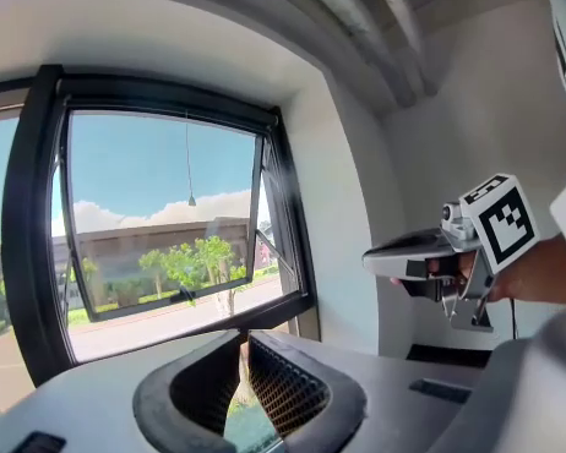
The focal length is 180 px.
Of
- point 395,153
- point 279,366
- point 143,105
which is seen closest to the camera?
point 279,366

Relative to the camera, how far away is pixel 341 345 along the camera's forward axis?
707mm

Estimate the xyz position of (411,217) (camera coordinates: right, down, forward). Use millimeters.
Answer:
(993, -82, 1350)

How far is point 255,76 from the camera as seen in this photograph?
59.1 cm

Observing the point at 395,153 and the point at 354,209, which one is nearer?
the point at 354,209

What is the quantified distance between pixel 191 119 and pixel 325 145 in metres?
0.51

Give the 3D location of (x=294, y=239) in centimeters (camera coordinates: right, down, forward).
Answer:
(4.9, 5.3, 78.1)

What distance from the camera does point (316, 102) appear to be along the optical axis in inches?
28.17

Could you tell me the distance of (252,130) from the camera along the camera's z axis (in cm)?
74.8

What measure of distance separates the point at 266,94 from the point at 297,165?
0.33 m

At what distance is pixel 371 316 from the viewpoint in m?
0.63

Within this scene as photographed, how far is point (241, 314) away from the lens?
559mm

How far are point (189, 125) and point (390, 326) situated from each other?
1141 mm

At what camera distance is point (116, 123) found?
403mm

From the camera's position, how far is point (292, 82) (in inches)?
26.20

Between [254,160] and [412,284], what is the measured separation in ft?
2.50

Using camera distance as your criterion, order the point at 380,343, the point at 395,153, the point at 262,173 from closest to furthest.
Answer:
the point at 380,343 → the point at 262,173 → the point at 395,153

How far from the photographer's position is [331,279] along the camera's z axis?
2.426 ft

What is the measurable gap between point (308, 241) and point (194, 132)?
0.63 meters

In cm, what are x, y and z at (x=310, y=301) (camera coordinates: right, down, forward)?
(12.8, 32.7, 78.0)

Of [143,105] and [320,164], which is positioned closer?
[143,105]

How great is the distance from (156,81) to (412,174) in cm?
165.3
